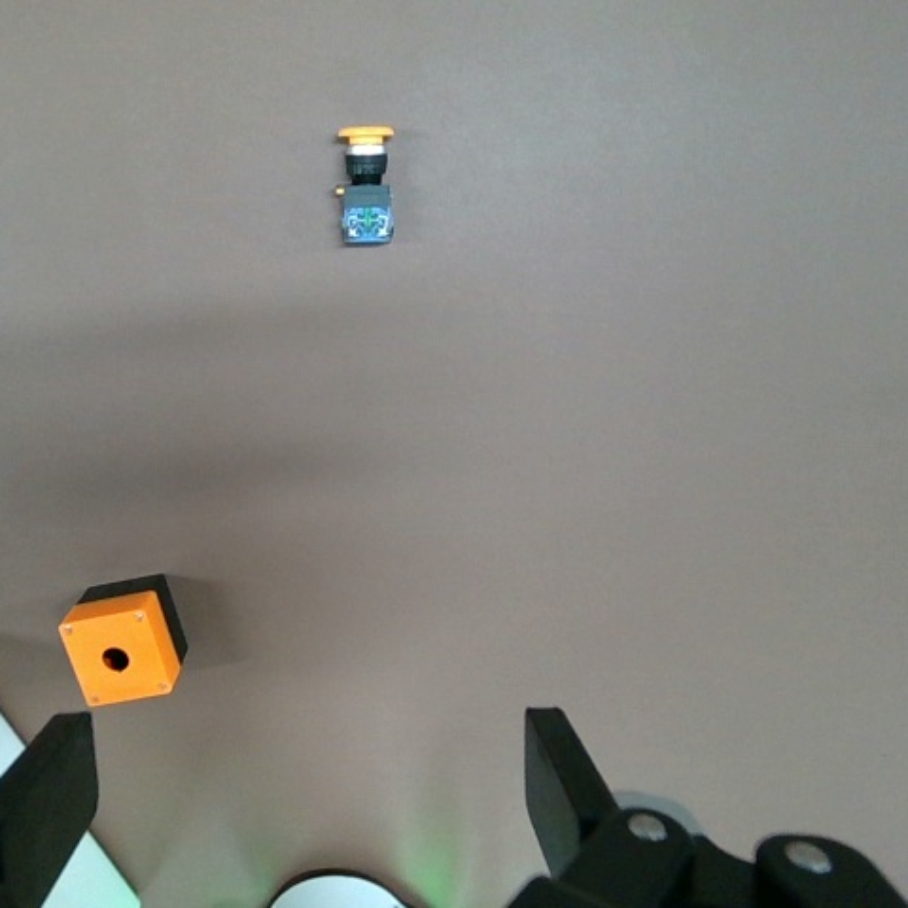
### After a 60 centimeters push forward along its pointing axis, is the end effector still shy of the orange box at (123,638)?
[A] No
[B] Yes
A

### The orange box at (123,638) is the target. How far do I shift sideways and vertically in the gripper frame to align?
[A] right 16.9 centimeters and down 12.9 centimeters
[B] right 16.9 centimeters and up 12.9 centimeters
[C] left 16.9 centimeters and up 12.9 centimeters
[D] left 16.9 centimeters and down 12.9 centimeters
D

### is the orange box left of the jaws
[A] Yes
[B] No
A

